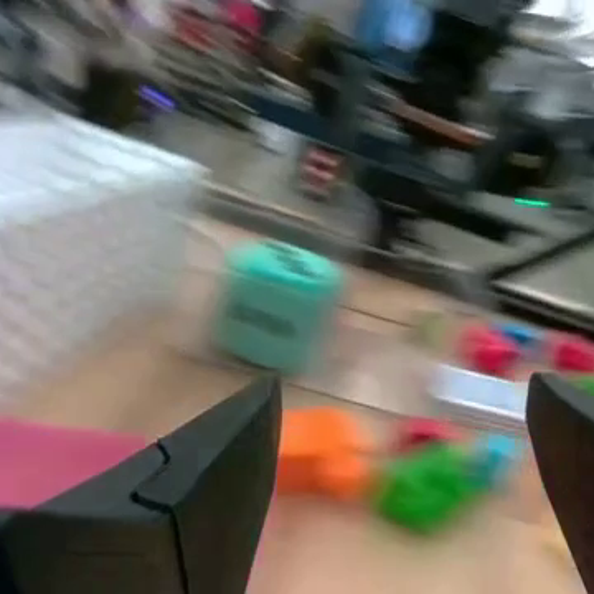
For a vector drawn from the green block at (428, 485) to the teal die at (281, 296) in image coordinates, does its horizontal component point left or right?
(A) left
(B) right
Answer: A
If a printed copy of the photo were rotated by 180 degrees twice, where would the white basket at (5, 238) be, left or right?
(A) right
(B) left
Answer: B
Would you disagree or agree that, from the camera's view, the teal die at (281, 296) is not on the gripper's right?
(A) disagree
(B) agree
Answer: B
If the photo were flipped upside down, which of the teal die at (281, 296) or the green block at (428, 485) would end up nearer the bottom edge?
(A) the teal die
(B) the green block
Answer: A
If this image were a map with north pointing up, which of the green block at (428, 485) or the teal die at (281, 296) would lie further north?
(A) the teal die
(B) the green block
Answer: A
